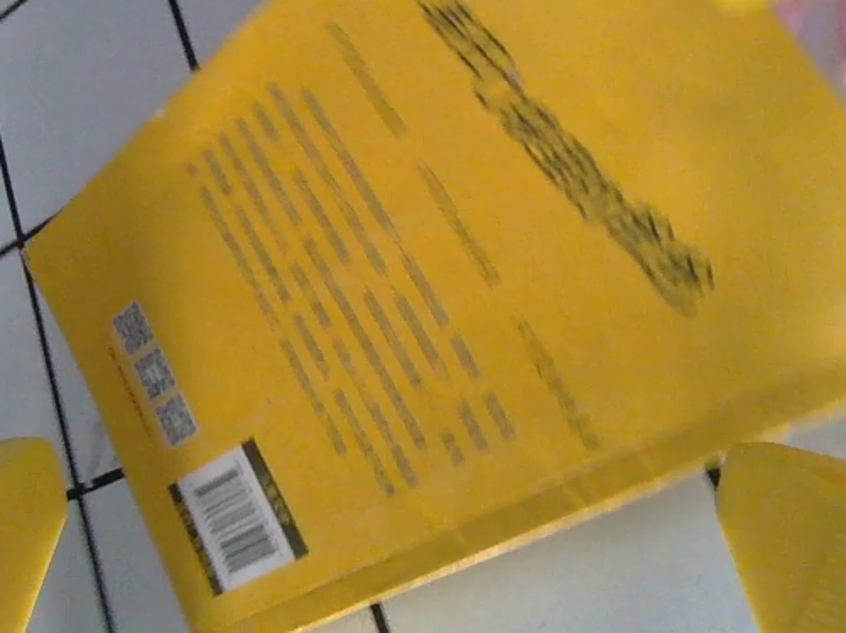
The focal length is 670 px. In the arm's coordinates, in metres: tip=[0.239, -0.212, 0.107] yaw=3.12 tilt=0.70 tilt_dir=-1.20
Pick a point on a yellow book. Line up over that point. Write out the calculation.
Yellow book: pixel (505, 228)
Where the gripper would land: (479, 424)
Offset right in the image ≈ 0.010 m
Offset up in the image ≈ 0.044 m
Image right, in the arm's axes = (cos(yaw), sin(yaw)) = (cos(3.12), sin(3.12)) = (-1.000, 0.022)
Image up, in the arm's axes = (-sin(yaw), cos(yaw)) = (-0.022, -1.000)
Move = offset right × image right + offset up × image up = 0.010 × (-1.000, 0.022) + 0.044 × (-0.022, -1.000) = (-0.011, -0.044) m
New position = tip + move = (0.239, -0.212) + (-0.011, -0.044) = (0.228, -0.256) m
Distance to move = √((-0.011)² + (-0.044)²) = 0.045 m
Lined up before the move (within 0.02 m)? 0.045 ≥ 0.02, so no
